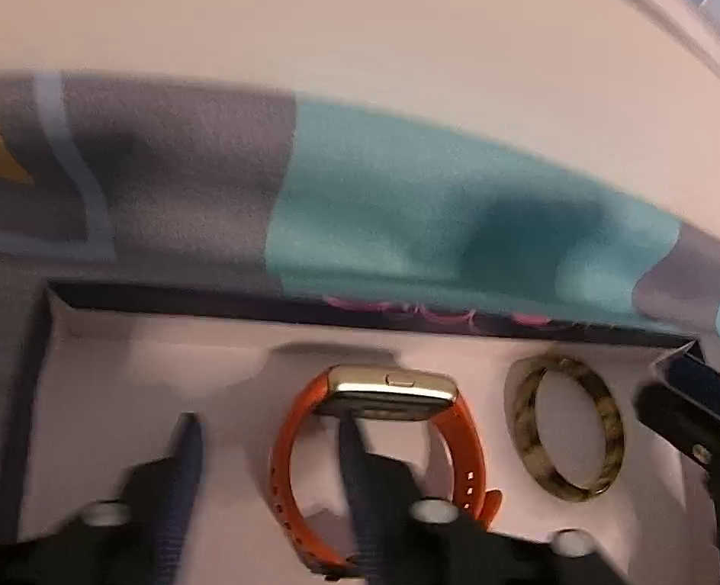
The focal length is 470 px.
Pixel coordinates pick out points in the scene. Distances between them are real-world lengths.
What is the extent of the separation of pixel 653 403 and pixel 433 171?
12.9 centimetres

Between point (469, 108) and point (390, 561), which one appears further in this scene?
point (469, 108)

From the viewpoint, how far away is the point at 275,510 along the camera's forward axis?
121mm

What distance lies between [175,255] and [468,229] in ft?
0.426

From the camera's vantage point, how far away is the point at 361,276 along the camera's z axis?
8.38 inches

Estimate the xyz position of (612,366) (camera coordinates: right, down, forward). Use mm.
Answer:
(126, 34, 205)

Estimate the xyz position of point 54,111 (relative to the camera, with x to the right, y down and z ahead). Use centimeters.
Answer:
(-10.1, -6.4, 12.6)

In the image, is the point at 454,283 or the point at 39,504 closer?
the point at 39,504

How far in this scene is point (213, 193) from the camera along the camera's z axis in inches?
6.61

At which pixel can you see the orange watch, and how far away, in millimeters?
[390,392], 131 millimeters

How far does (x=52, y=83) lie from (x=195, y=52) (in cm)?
5.2

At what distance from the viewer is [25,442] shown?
88mm

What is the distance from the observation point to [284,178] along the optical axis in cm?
16.9

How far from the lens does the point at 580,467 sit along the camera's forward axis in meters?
0.171

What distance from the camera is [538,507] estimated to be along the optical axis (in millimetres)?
155

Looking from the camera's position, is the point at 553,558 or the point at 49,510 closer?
the point at 553,558

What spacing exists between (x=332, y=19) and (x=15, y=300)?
144mm

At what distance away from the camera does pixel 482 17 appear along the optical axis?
0.149 metres
